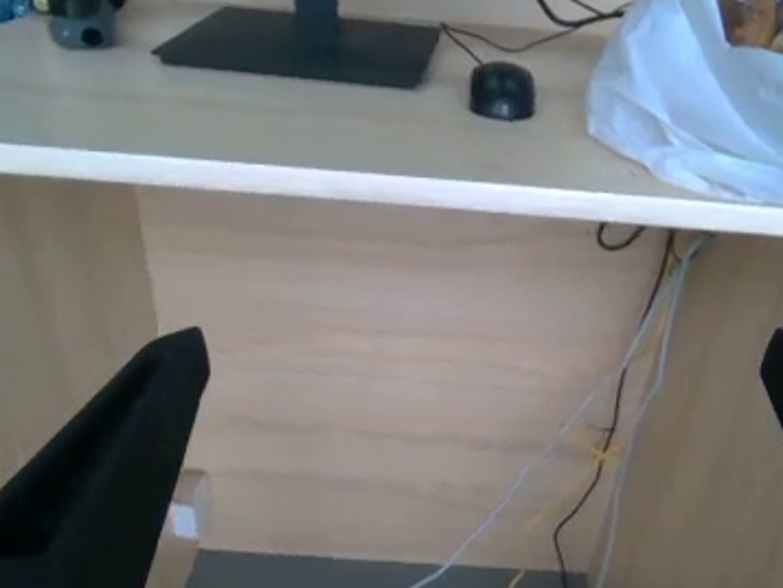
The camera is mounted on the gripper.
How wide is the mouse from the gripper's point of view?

4.9 centimeters.

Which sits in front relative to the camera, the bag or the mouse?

The bag.

